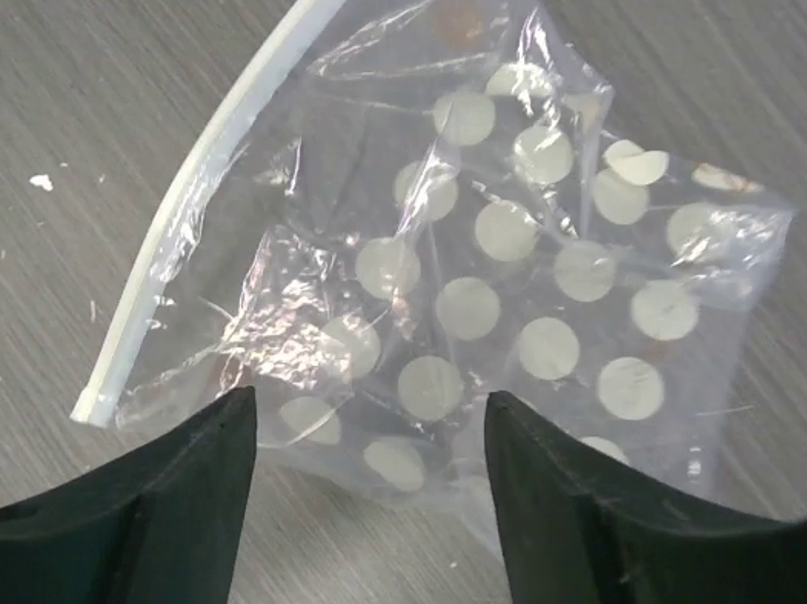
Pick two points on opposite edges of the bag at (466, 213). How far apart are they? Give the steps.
Physical size ≈ 25.1 cm
Endpoints: (373, 497), (537, 2)
Size in the image = √((537 − 373)² + (497 − 2)²) = 521 px
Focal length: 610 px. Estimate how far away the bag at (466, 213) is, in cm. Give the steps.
Distance from the camera = focal length × physical size / size in the image = 610 × 25.1 / 521 = 29.4 cm
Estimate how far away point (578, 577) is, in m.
0.09
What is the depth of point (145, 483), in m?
0.09
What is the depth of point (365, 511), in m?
0.28
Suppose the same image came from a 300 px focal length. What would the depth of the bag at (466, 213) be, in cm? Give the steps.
Distance from the camera = focal length × physical size / size in the image = 300 × 25.1 / 521 = 14.5 cm
